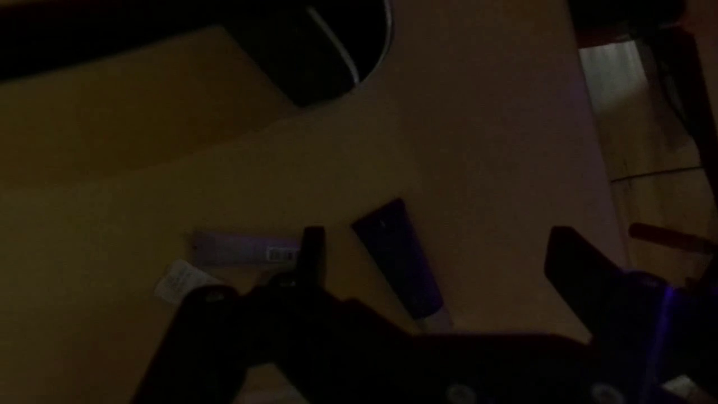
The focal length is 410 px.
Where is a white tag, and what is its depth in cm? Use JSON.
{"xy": [185, 278], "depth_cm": 32.1}
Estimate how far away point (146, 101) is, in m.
0.300
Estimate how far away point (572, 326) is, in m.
0.399
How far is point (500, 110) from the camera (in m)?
0.349
